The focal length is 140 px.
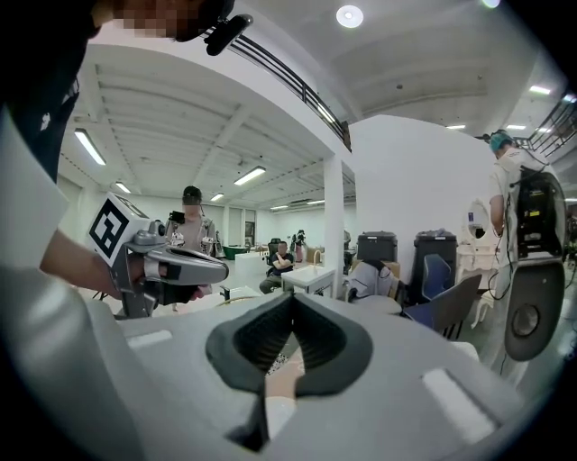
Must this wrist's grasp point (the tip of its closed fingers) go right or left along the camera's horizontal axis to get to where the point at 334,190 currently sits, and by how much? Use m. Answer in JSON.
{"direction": "right", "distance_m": 0.683}

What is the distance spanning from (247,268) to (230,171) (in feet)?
9.31

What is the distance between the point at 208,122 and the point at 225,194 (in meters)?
3.72

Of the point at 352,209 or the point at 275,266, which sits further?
the point at 352,209

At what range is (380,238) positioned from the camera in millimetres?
1672

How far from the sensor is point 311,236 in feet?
19.56

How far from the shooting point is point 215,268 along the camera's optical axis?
15.2cm

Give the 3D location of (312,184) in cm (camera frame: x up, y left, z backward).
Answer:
(127.0, -63.2, -403.0)

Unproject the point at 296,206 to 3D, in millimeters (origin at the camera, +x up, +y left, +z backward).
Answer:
(778, -181, -5544)

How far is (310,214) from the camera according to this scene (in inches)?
238.04

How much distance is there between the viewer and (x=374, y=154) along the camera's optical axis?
2337 mm

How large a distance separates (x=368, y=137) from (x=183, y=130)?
3448mm

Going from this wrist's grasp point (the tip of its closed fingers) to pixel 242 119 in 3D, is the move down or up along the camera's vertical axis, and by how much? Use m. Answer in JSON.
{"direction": "up", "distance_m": 1.300}

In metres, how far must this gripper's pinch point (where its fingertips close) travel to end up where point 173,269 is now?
0.12

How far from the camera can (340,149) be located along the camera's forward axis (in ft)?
7.14

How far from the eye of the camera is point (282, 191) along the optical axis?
15.664 feet

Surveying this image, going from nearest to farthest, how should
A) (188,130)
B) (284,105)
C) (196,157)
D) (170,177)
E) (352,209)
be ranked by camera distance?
(284,105) → (188,130) → (196,157) → (170,177) → (352,209)

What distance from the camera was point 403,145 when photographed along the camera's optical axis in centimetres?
193.4

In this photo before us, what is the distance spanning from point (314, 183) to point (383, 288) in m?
3.47

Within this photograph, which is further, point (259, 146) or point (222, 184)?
point (222, 184)

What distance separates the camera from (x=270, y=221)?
18.858 ft

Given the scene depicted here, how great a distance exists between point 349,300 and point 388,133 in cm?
313.0

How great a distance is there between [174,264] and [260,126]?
85.67 inches

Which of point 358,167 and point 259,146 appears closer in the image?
point 259,146

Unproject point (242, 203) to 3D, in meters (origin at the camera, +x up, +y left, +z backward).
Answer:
(0.919, 2.000, -5.326)

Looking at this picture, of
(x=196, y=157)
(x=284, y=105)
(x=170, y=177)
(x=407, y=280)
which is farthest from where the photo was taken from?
(x=170, y=177)

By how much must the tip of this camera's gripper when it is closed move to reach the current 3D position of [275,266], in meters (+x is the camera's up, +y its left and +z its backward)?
(-0.691, 0.291, -2.292)
